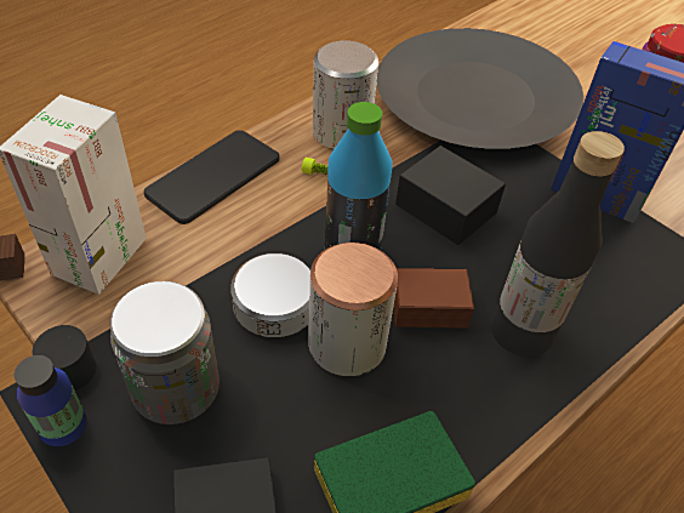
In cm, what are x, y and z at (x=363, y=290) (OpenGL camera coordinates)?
(1.7, -2.8, -57.1)

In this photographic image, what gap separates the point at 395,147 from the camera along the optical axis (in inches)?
34.19

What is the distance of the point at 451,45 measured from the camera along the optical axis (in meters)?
0.997

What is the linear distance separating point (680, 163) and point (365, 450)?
1.847 feet

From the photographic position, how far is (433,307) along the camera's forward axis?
66.1 centimetres

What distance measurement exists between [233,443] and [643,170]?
0.502m

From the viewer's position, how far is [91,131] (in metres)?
0.601

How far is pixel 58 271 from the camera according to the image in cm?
69.3

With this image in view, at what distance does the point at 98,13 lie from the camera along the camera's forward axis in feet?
8.133

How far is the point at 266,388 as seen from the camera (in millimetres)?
630

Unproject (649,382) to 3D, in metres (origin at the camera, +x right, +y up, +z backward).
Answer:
(0.668, -0.276, -1.556)

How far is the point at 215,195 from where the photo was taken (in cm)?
78.5

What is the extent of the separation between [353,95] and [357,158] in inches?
7.97

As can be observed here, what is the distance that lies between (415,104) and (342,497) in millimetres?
545

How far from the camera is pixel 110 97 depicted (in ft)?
7.068

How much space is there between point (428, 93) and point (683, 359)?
3.382 feet

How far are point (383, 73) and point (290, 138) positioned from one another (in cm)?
16.6

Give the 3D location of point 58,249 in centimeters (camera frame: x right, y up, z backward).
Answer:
(-27.7, 0.7, -66.0)
